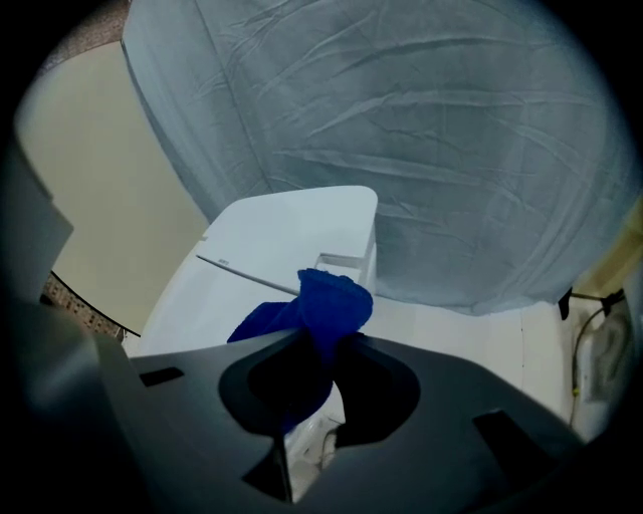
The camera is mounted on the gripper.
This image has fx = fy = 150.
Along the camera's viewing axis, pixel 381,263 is 47.9 centimetres out.
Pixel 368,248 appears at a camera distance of 16.0 centimetres.
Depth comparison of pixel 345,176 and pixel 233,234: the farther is pixel 345,176.
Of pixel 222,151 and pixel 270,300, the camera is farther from pixel 222,151.
